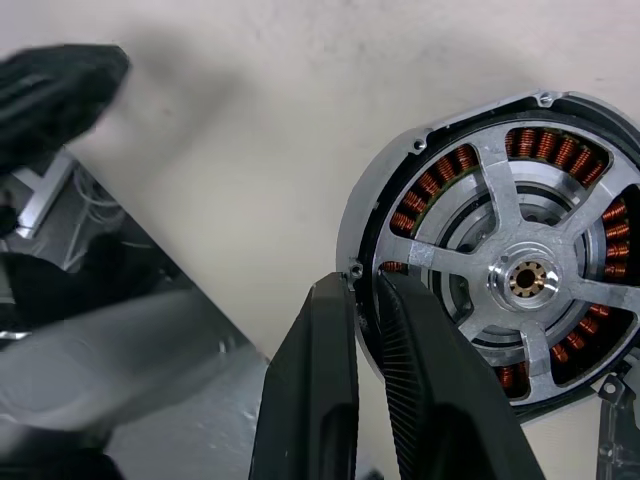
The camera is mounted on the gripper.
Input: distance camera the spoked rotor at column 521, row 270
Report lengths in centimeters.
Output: 9.2 centimetres.
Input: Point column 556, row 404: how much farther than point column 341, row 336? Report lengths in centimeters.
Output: 2.7 centimetres.
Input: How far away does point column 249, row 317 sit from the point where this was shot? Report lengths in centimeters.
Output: 18.6 centimetres.
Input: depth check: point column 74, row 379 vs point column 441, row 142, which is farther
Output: Point column 74, row 379.
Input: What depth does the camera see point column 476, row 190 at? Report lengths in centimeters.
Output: 9.7 centimetres.
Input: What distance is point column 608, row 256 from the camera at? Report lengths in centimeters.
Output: 9.6 centimetres.
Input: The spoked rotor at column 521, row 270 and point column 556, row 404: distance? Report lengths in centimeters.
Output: 3.6 centimetres.
